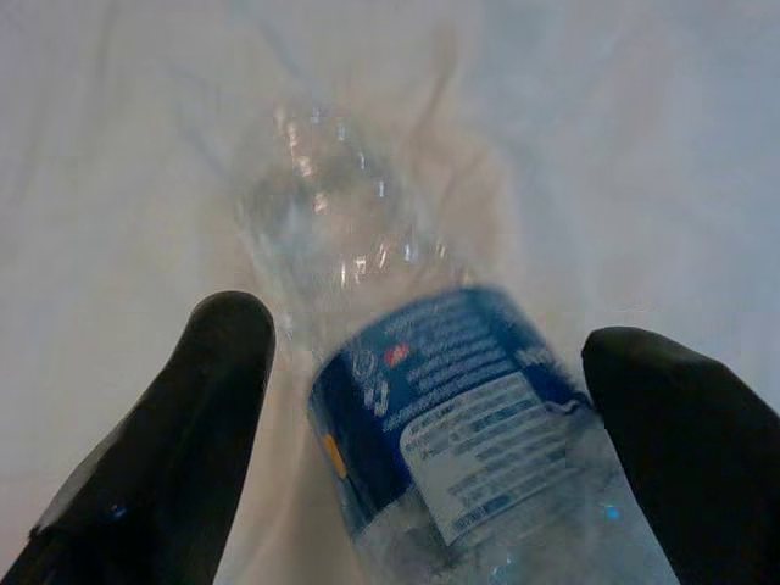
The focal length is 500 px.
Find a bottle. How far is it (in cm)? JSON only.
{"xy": [478, 474], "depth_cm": 9.4}
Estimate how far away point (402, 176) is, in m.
0.20
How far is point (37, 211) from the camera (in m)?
0.22
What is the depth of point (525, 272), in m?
0.17
